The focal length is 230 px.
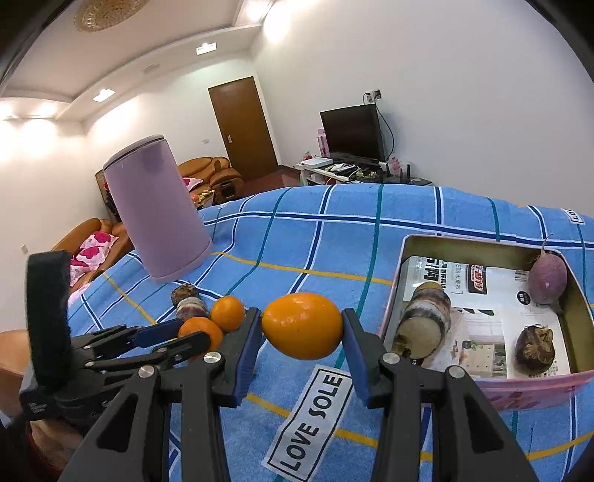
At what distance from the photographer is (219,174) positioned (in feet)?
10.511

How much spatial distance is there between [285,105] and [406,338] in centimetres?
356.7

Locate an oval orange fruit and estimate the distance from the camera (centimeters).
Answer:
[302,325], 10.1 centimeters

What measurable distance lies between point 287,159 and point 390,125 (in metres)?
2.690

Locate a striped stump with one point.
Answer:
(423, 315)

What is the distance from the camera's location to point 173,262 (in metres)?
0.330

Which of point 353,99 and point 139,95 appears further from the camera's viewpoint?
point 139,95

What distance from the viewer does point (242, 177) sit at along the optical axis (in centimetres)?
417.8

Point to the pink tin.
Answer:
[479, 239]

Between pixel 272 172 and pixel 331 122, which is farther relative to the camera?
pixel 272 172

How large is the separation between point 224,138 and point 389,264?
14.399 ft

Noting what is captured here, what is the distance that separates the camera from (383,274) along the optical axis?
0.241m

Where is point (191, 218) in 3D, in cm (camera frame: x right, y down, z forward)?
(-18.0, -6.2, 34.6)

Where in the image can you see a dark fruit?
(535, 347)

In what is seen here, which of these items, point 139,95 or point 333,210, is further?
point 139,95

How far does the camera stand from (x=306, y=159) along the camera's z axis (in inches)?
91.69

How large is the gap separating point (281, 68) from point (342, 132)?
1.803 metres

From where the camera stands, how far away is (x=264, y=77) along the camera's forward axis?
9.957 ft

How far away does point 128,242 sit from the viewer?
7.115 feet

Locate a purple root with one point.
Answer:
[548,278]

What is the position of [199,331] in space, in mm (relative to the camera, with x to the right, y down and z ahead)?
(-83, 63, 169)

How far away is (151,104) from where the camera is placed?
9.303 feet
